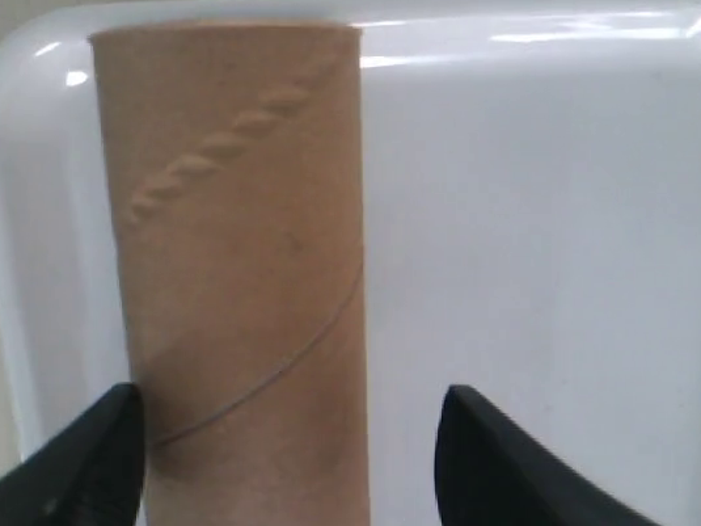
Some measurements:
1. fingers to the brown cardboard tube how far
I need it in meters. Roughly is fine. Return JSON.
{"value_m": 0.06}
